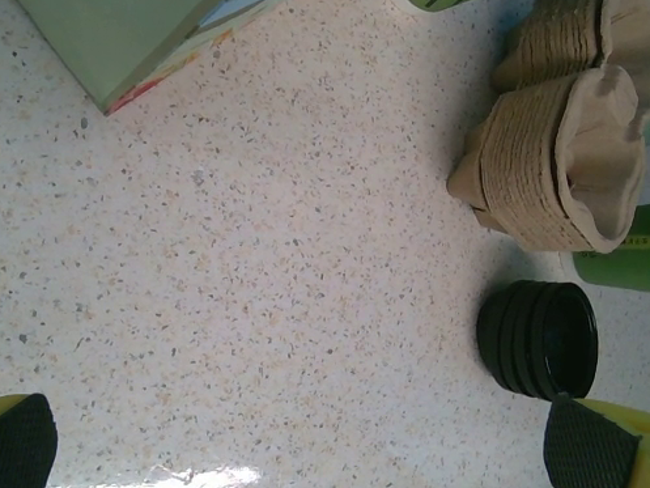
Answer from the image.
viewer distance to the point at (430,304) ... 38.4 cm
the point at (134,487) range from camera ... 25.3 cm
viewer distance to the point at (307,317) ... 31.8 cm
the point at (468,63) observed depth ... 41.4 cm
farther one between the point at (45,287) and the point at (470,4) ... The point at (470,4)
